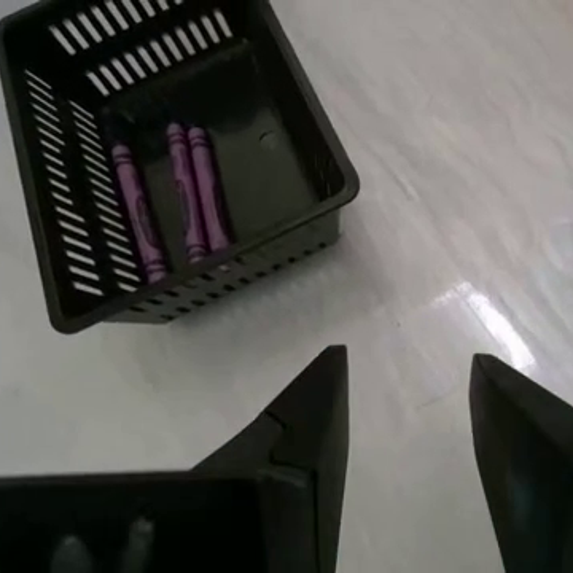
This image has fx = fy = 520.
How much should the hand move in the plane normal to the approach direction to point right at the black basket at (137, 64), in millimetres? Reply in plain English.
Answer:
The sideways and vertical offset from the gripper's axis to the black basket at (137, 64) is 121mm left and 70mm up.
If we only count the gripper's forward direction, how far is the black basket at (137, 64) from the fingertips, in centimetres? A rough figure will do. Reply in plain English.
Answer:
Along the tool axis, the black basket at (137, 64) sits beyond the tool tip by 18cm.
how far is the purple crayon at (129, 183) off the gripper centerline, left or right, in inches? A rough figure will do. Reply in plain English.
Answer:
Taken left-right from the claw, the purple crayon at (129, 183) is located 5in left.
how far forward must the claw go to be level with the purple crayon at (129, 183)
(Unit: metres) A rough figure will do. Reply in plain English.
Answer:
Along where the gripper points, the separation between its tips and the purple crayon at (129, 183) is 0.14m.
